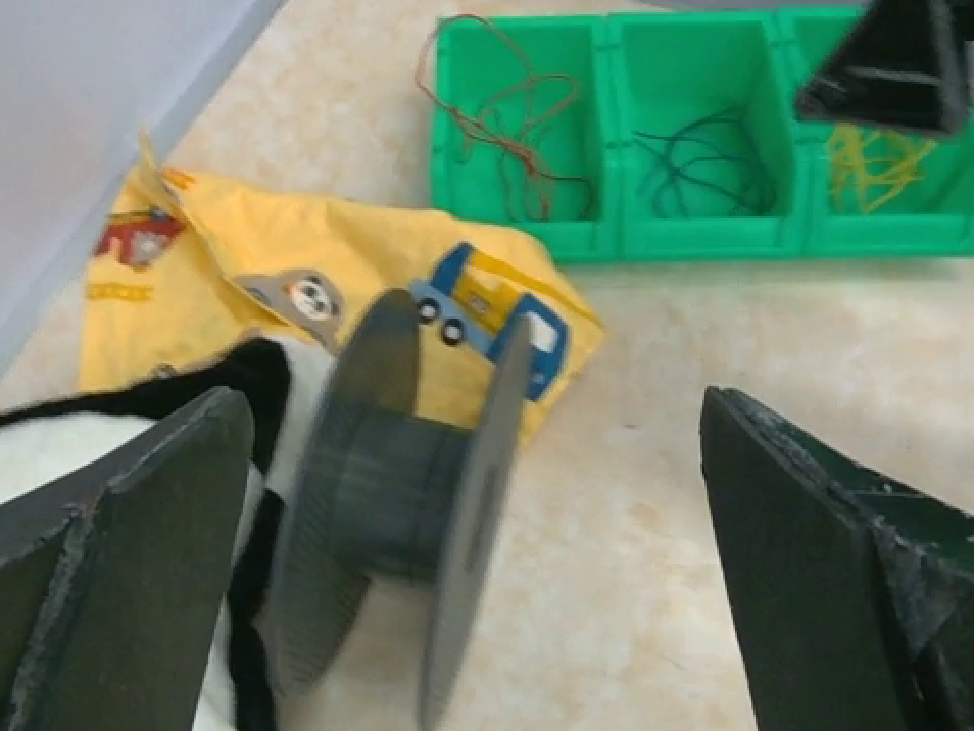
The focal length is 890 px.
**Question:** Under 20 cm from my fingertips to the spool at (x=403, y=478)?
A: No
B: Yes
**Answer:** A: No

